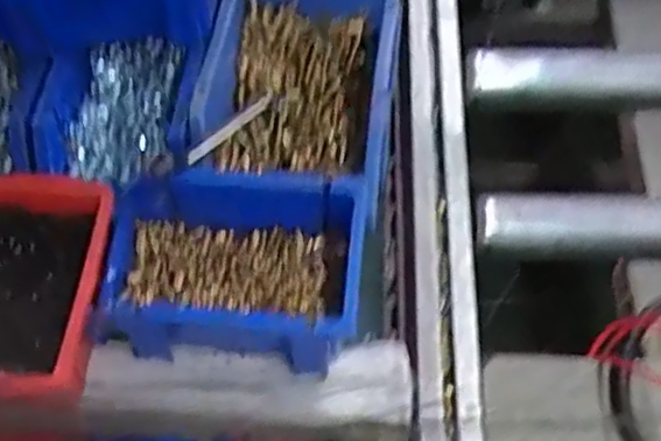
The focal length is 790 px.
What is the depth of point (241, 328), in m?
0.446
